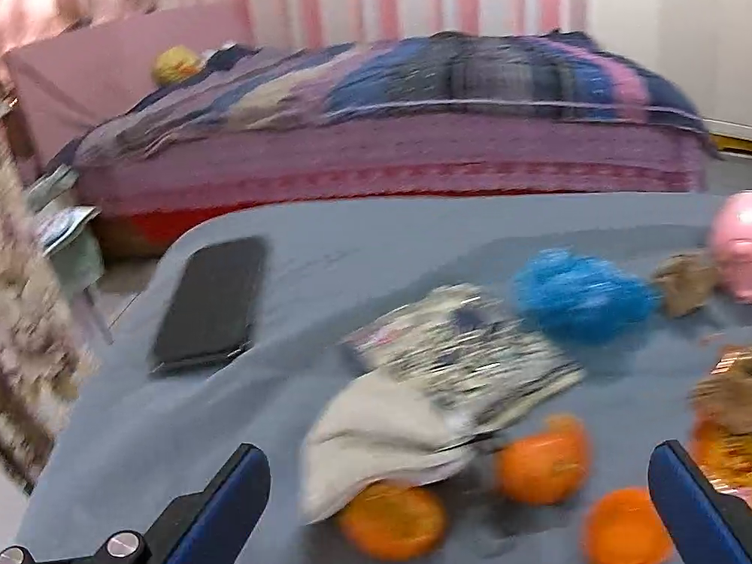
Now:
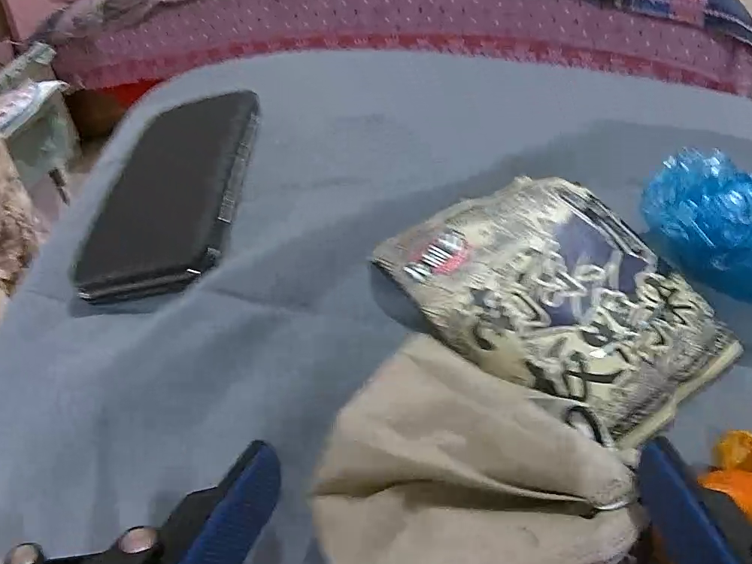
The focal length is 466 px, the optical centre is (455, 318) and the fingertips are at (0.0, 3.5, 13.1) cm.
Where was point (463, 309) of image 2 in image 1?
[391, 361]
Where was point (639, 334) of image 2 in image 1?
[501, 366]
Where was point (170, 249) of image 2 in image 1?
[216, 339]
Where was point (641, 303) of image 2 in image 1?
[506, 350]
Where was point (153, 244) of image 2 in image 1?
[204, 335]
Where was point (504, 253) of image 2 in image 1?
[421, 329]
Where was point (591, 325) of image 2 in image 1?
[470, 362]
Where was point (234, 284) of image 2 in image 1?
[256, 360]
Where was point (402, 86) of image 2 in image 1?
[368, 230]
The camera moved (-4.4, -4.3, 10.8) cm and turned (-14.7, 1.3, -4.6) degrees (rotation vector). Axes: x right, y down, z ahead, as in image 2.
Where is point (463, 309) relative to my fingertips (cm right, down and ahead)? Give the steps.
Match in image 1: (391, 361)
Lens distortion: small
Without the rotation = (391, 361) rotated by (14.7, -1.3, 4.6) degrees = (381, 235)
Parallax in x = 381 - 463 = -82 px
Pixels from centre = 381 - 455 = -74 px
Depth = (focal length * move right - pixels from centre * move ahead) / parallax = (466 * (-4.4) - (-74) * 10.8) / (-82) = (-2050.4 - (-799.2)) / (-82) = -1251.2 / (-82) = 15.3 cm
Right of the camera = (x - centre x) * depth / focal length = (463 - 455) * 15.3 / 466 = 0.3 cm
Down from the camera = (y - centre y) * depth / focal length = (309 - 318) * 15.3 / 466 = -0.3 cm
From the fingertips = (right, down, depth) - fingertips = (0.3, -0.3, 15.3) - (0.0, 3.5, 13.1) = (0.3, -3.8, 2.2) cm
Between the fingers? no
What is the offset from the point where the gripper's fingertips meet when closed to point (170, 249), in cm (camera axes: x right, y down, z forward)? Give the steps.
Match in image 1: (216, 339)
Lens distortion: too large to triangulate
Depth by eye ≈ 17.0 cm
Right of the camera ≈ -12.2 cm
Down from the camera ≈ -2.9 cm
From the fingertips = (right, down, depth) - fingertips = (-12.2, -2.9, 17.0) - (0.0, 3.5, 13.1) = (-12.2, -6.4, 3.9) cm
Between the fingers? no
